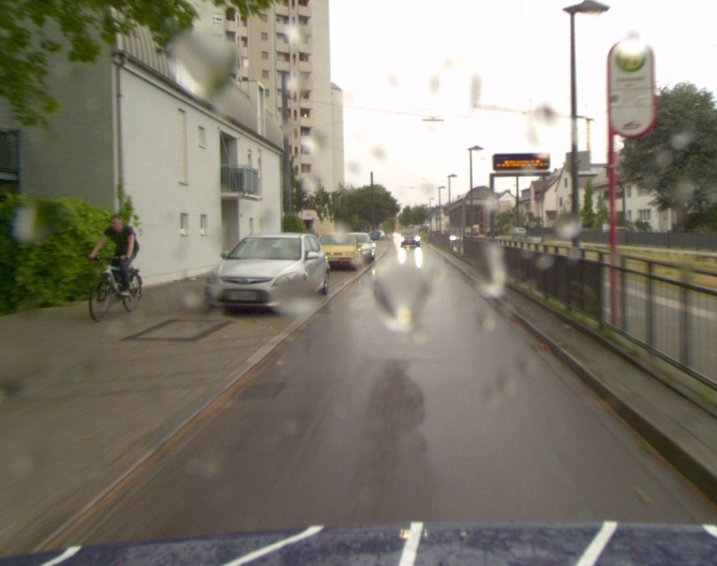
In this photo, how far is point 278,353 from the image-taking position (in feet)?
26.9

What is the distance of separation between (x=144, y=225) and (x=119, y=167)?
6.24ft

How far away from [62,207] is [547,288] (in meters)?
9.67

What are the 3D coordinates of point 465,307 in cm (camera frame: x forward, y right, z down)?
(1171, 226, 49)

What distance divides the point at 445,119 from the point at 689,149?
1844cm

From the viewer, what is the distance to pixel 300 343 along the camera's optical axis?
8.85 metres

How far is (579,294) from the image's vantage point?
7311 mm

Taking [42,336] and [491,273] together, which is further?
[491,273]

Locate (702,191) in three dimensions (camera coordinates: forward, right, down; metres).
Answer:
(37.56, 24.34, -6.39)

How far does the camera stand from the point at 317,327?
10074 mm

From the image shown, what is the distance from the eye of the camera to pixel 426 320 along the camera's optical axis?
10.3 meters

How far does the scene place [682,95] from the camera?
1572 inches

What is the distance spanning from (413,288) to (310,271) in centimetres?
406

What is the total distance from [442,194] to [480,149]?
21.5m

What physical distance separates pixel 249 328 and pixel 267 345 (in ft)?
4.94

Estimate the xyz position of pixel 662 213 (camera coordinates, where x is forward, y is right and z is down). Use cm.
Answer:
(5290, 2998, -682)

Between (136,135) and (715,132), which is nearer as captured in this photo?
(136,135)

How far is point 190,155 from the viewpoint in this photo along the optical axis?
18.4 metres

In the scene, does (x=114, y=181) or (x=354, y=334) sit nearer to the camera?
(x=354, y=334)

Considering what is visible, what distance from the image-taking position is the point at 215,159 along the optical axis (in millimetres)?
20430

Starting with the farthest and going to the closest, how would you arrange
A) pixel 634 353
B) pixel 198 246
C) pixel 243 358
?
1. pixel 198 246
2. pixel 243 358
3. pixel 634 353

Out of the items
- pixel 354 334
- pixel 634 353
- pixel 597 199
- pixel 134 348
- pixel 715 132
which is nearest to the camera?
pixel 634 353

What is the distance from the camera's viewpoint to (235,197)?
70.2 ft
